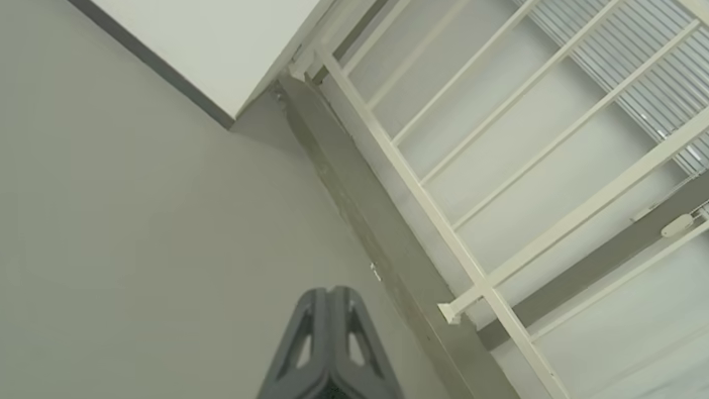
the point at <120, 330> observed depth (cm): 78
range to the point at <321, 278> (cm): 128
dist the point at <120, 330> to the point at <321, 278> (cm): 58
depth at the point at <404, 350> (cm): 124
the point at <171, 354> observed depth (cm): 81
the point at <240, 301> observed depth (cm): 101
the point at <248, 290> camera range (cm): 105
line length the point at <240, 301> to the point at <248, 290> (cm): 4
